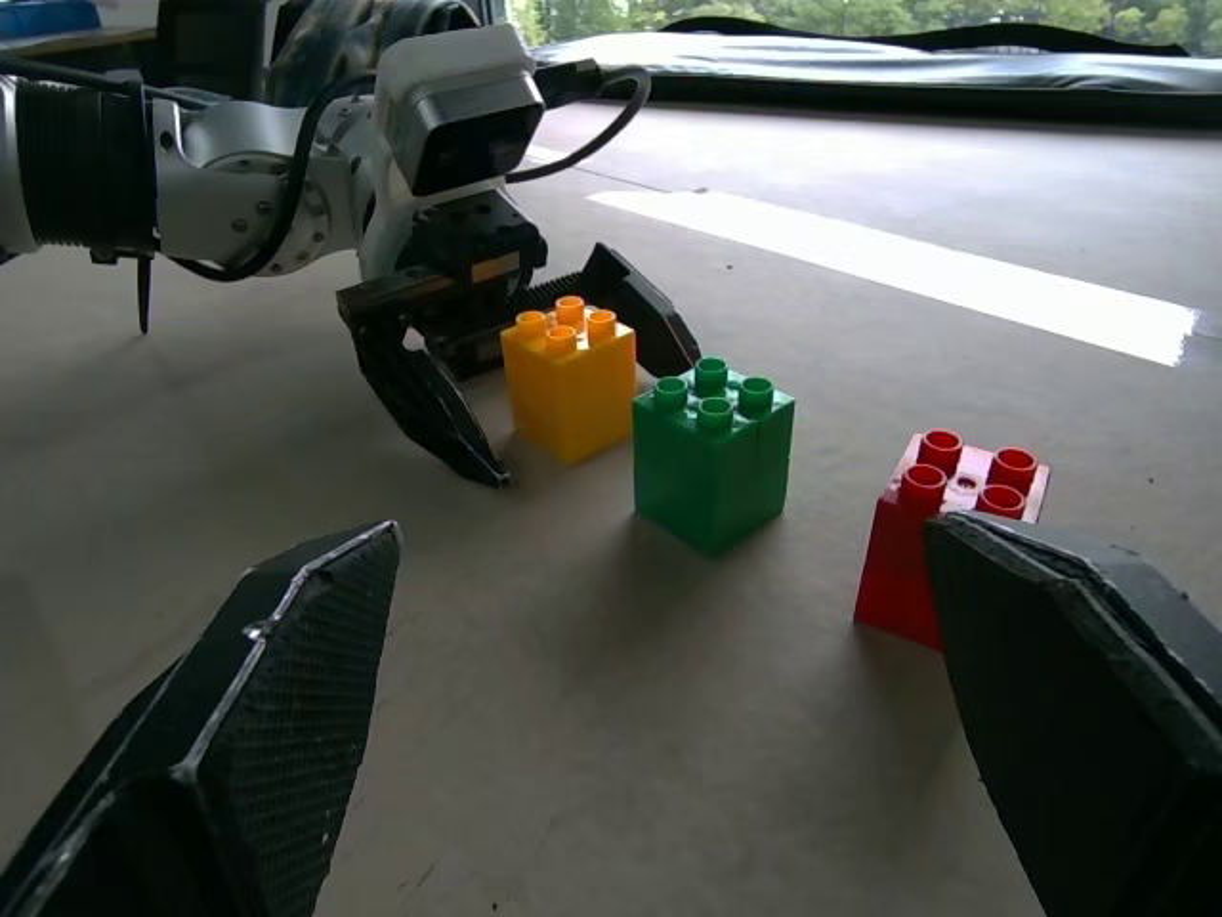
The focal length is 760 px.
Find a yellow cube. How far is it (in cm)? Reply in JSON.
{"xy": [569, 358], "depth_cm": 23.2}
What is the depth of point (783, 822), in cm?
14.7
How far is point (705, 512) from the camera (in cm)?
20.3
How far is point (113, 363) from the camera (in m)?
0.325
